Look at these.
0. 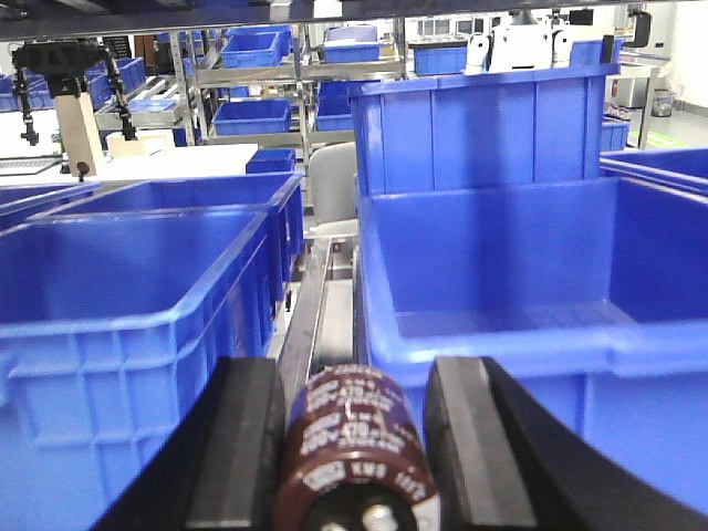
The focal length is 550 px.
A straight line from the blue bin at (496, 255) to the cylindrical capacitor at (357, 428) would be 62 cm long.
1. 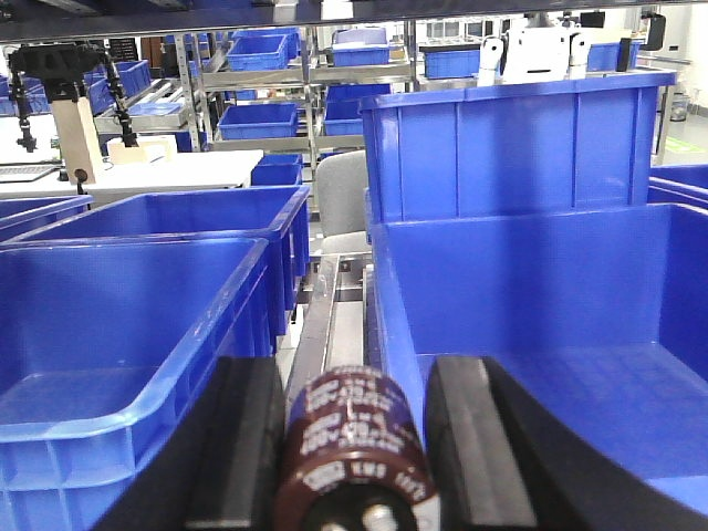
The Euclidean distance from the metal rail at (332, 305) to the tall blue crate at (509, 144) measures 40 cm.
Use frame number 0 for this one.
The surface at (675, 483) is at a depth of 32 cm.
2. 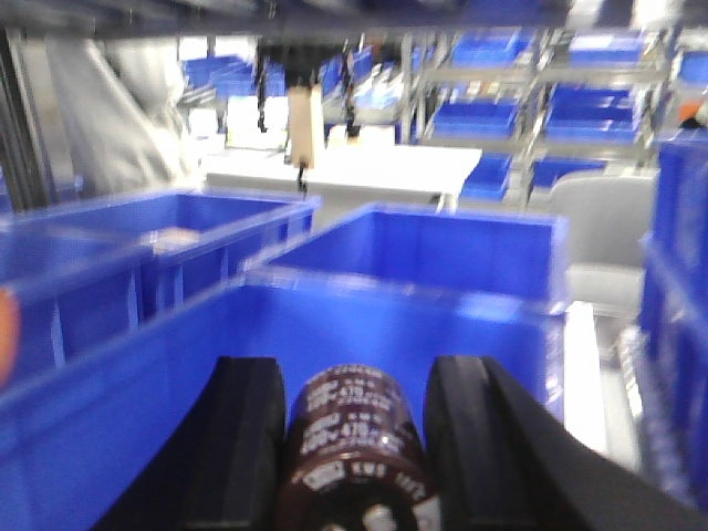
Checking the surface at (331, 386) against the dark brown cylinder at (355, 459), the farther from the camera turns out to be the surface at (331, 386).
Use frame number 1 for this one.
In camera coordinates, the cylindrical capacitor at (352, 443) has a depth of 10 cm.
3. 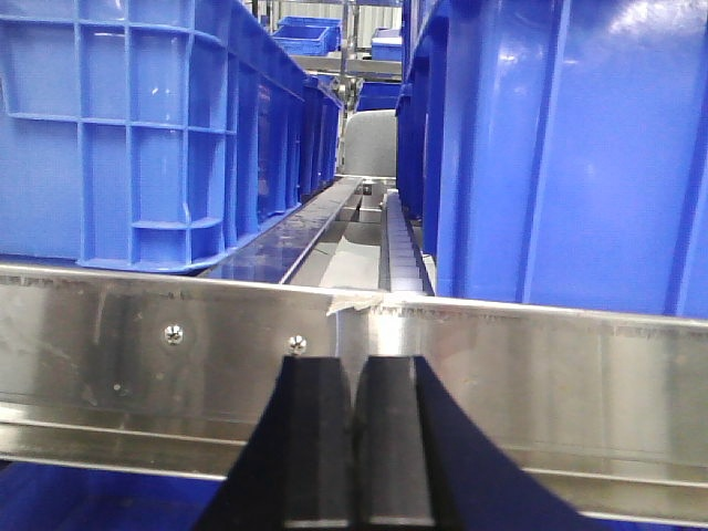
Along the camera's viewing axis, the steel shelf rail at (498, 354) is 24 cm out.
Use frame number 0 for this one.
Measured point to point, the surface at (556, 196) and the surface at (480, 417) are 63 cm apart.
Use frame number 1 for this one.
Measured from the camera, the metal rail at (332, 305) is 88 cm away.
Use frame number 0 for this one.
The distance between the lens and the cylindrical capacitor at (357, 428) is 10 cm.
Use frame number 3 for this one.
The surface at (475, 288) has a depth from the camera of 26 cm.
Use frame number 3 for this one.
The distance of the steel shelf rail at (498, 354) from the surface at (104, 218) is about 22 cm.
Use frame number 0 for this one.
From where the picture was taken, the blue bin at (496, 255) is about 70 cm away.
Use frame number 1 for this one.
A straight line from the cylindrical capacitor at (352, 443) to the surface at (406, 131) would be 54 cm long.
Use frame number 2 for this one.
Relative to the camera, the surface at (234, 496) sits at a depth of 8 cm.
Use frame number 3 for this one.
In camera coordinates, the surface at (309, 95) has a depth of 69 cm.
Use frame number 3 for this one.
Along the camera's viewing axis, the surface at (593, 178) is 25 cm out.
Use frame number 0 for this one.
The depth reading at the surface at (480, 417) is 10 cm.
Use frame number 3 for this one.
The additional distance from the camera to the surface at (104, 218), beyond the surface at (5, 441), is 5 cm.
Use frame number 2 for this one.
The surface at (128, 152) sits 131 cm from the camera.
